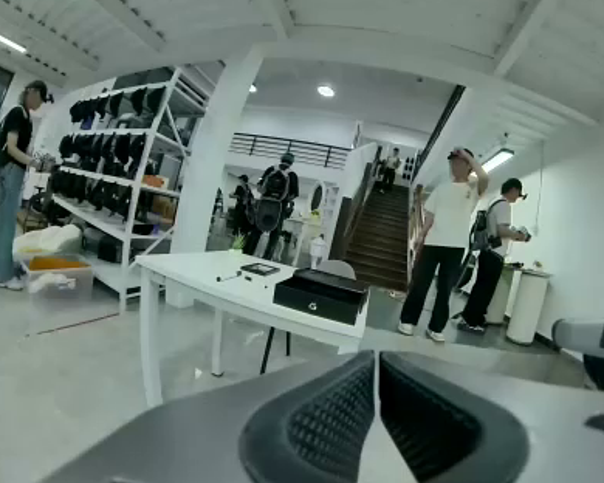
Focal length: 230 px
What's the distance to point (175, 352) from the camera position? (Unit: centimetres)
162 centimeters
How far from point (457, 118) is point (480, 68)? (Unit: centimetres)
117 centimeters
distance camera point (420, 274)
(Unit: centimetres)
180 centimeters
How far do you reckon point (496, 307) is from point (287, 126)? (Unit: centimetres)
824 centimeters
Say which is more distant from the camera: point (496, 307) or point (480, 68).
point (496, 307)
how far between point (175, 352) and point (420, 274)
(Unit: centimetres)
200 centimeters
